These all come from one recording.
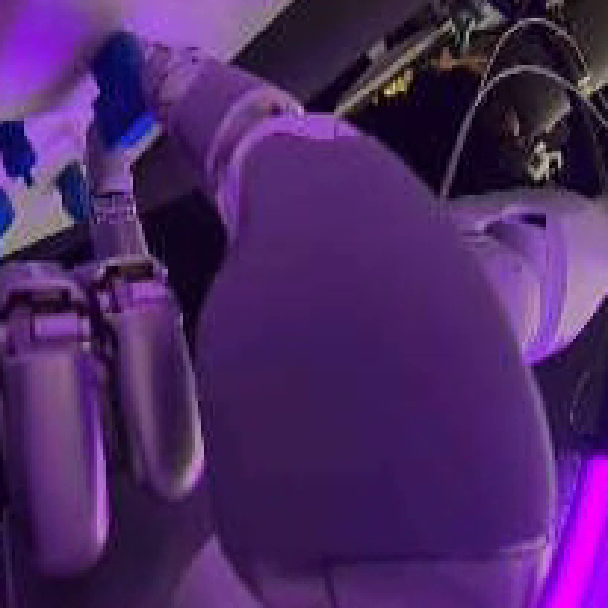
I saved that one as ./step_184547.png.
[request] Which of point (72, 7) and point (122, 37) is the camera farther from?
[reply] point (122, 37)
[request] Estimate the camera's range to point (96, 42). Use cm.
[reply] about 10.2 cm
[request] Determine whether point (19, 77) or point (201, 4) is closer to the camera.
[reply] point (19, 77)
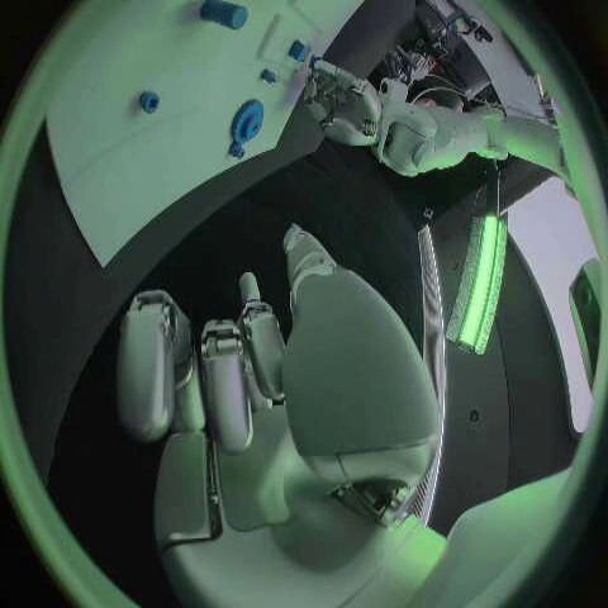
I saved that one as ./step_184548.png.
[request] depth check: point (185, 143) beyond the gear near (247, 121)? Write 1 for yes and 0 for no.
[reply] 0
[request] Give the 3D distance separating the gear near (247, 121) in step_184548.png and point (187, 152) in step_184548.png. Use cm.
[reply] about 9.4 cm
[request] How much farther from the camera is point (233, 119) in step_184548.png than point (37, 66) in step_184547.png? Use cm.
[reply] 8.8 cm
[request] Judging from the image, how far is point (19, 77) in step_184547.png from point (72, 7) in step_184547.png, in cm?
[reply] about 2.5 cm
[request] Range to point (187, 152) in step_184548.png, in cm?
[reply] about 15.4 cm
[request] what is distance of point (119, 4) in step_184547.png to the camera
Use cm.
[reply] about 9.5 cm
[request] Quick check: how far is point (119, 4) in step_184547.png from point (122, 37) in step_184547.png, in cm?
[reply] about 1.1 cm
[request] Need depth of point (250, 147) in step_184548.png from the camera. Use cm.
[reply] about 26.8 cm
